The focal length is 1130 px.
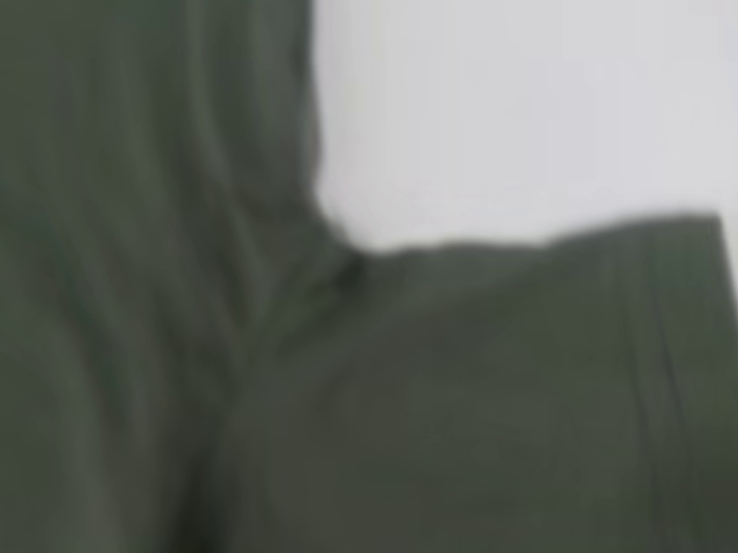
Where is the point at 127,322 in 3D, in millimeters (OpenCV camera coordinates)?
(-61, 12, 282)

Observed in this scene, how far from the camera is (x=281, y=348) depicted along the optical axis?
0.865 feet

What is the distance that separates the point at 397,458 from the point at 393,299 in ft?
0.121

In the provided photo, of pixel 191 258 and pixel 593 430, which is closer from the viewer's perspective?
pixel 593 430

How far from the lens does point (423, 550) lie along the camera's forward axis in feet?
0.777

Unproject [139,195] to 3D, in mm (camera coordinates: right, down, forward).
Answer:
(-61, -22, 296)

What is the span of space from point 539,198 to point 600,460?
61 millimetres

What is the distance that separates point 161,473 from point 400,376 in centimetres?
6.1

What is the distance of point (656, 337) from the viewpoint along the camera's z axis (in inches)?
9.32

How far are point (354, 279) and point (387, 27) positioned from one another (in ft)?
0.224

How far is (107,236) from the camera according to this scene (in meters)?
0.295

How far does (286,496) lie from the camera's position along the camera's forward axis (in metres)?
0.250

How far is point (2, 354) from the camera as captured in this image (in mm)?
294

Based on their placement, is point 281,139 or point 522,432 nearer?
point 522,432

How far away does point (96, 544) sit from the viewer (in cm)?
26.1

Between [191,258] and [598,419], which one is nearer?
[598,419]

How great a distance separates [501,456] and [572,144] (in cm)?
7.2

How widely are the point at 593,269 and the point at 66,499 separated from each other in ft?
0.440

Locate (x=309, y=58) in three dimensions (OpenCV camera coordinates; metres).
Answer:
(-0.016, -0.057, 0.294)

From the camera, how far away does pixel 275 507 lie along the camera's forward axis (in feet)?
0.820

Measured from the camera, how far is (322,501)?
9.75 inches
